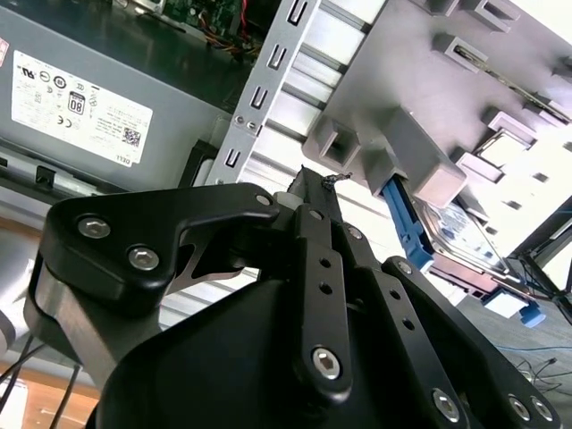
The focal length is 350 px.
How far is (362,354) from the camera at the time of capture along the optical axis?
79 millimetres

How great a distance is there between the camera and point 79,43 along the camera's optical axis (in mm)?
186

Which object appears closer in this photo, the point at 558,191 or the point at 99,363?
the point at 99,363

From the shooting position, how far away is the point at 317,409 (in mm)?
61

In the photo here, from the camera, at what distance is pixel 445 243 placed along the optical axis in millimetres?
265

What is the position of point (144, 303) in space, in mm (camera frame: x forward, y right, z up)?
(71, -29, -18)

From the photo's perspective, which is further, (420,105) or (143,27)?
(420,105)

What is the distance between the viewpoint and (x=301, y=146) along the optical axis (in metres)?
0.376

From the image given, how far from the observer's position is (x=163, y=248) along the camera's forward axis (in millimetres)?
78

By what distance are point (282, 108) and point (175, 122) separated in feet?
0.561

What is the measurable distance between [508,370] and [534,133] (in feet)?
1.107

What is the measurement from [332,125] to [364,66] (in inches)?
2.41

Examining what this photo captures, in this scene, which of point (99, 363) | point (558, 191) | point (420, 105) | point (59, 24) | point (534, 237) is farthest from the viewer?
point (534, 237)

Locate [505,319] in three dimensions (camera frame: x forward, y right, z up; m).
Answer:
(1.669, 1.051, -0.511)

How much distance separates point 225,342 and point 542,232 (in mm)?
1515

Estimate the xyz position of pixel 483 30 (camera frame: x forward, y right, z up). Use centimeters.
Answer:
(30.5, 17.4, 15.8)

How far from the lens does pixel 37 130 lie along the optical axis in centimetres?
21.2

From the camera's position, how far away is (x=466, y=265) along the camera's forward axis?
0.845 feet

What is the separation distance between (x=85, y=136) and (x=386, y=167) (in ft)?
0.856

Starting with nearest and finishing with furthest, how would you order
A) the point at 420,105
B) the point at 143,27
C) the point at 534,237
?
the point at 143,27 → the point at 420,105 → the point at 534,237

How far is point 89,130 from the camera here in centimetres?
21.0

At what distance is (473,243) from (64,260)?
30.2cm
